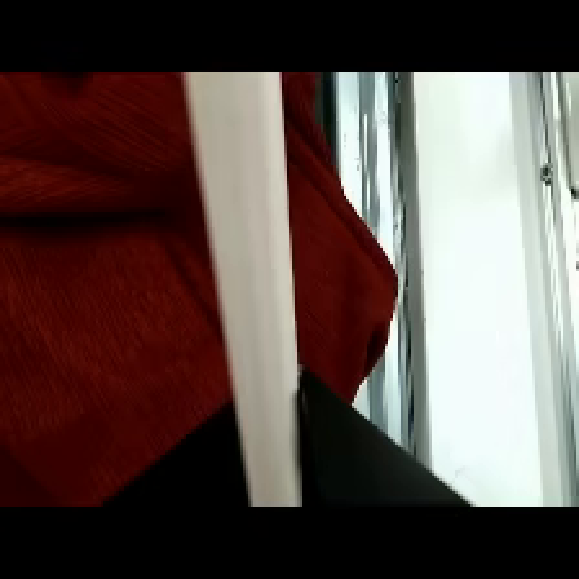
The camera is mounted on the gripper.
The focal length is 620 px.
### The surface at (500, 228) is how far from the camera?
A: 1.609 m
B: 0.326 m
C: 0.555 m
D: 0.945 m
B

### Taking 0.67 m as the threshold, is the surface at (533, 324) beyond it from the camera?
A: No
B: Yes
A

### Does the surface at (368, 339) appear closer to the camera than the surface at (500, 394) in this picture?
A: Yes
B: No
A

